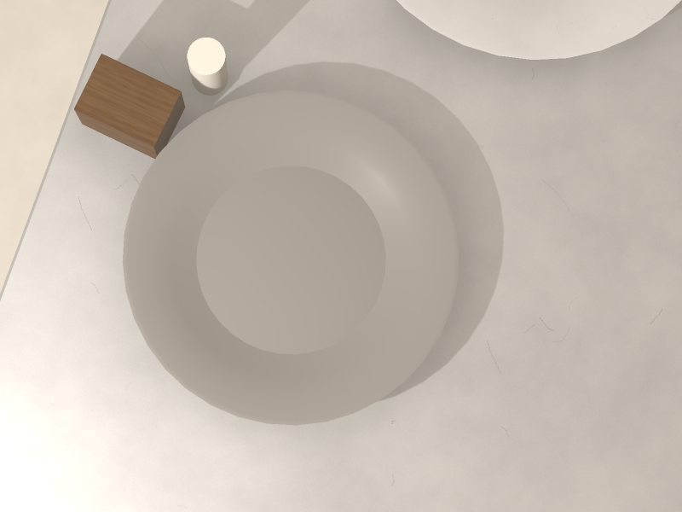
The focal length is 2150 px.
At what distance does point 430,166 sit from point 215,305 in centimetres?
15.9

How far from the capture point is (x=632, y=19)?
135.5cm

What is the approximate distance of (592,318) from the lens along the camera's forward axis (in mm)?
1350

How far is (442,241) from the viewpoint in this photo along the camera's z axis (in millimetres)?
1332

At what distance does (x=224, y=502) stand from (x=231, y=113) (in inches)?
9.49

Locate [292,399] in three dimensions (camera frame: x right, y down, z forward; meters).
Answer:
(-0.030, 0.089, 1.322)

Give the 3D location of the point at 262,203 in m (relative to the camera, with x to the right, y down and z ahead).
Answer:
(-0.050, -0.033, 1.348)

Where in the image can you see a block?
(130, 107)

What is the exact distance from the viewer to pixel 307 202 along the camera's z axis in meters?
1.348

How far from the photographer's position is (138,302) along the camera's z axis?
1.321 metres

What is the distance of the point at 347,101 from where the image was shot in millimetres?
1337

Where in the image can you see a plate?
[291, 257]

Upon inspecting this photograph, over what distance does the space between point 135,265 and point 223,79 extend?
12.8 cm

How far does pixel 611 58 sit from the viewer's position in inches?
53.86

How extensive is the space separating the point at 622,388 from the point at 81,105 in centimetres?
38.0

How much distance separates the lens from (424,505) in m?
1.334
